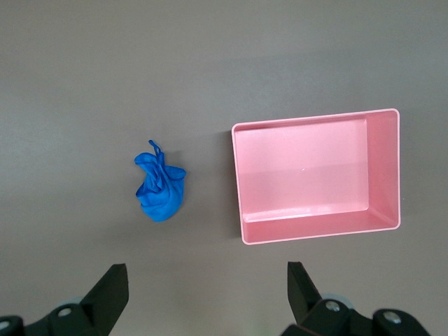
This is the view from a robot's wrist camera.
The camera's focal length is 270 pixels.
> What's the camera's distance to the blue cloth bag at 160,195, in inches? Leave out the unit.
23.0
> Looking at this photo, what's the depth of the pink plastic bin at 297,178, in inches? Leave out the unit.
24.6
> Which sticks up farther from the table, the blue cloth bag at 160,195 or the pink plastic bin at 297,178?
pink plastic bin
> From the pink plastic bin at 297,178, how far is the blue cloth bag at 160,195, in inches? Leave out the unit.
12.2
